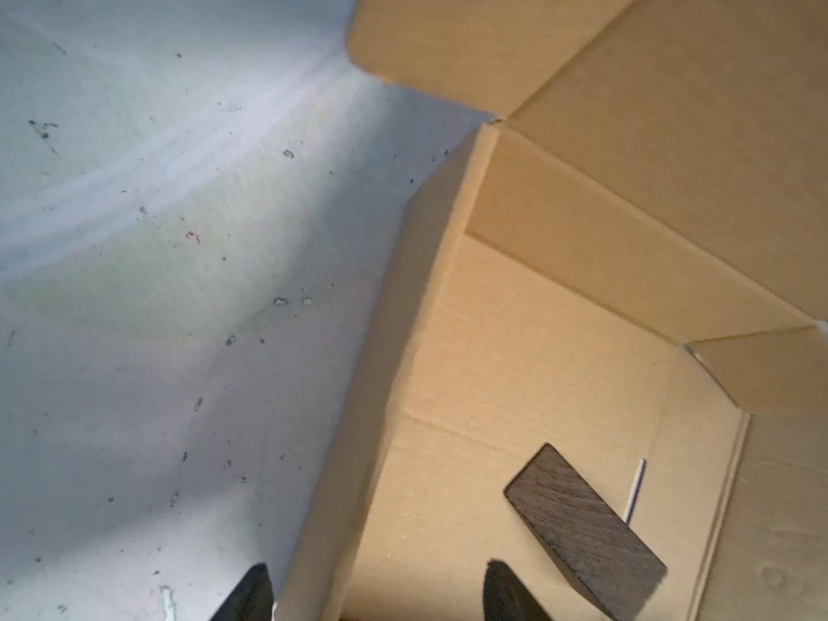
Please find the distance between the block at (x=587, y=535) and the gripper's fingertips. The block at (x=587, y=535) is 118 millimeters away.
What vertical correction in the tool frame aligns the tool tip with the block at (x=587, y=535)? Move the gripper 49 millimeters down.
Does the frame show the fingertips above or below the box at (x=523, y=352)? In the frame, the fingertips are below the box at (x=523, y=352).
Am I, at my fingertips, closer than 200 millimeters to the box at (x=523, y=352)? Yes.
